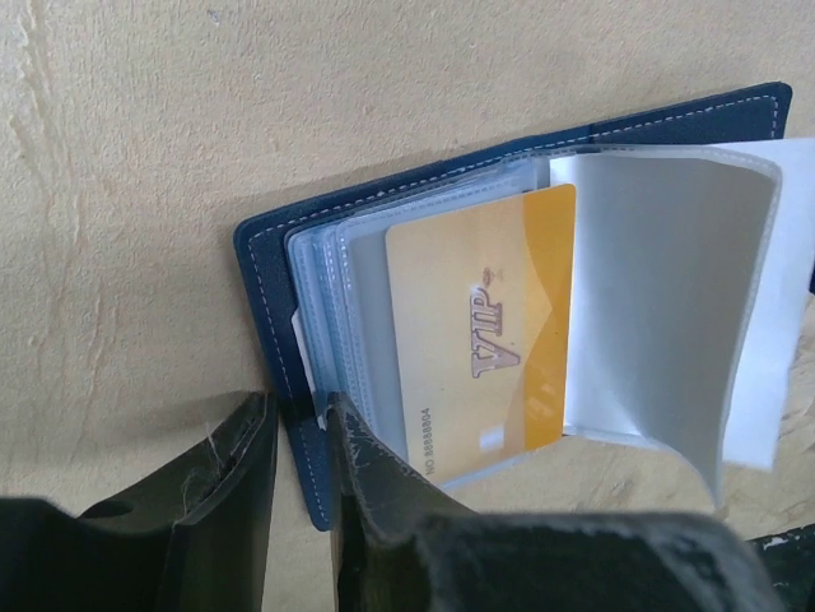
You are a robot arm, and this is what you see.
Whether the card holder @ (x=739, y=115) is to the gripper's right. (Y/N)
Y.

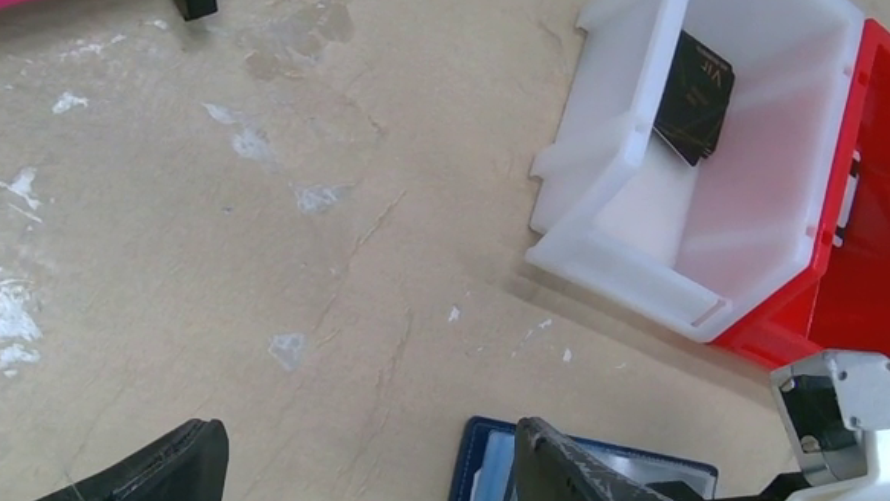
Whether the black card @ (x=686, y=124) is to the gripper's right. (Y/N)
Y.

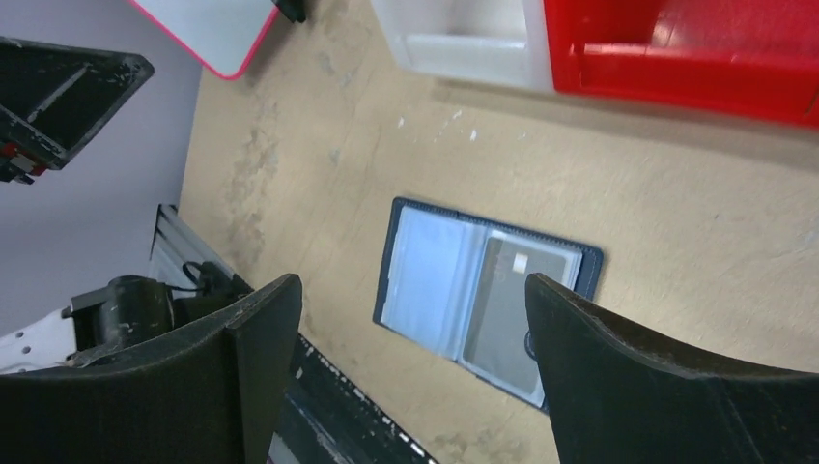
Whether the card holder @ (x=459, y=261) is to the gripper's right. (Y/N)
Y.

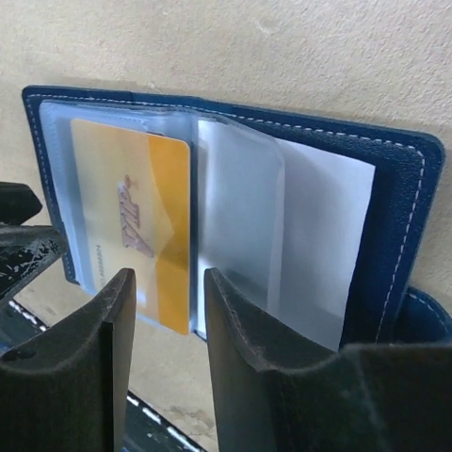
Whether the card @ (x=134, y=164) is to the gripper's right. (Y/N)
N.

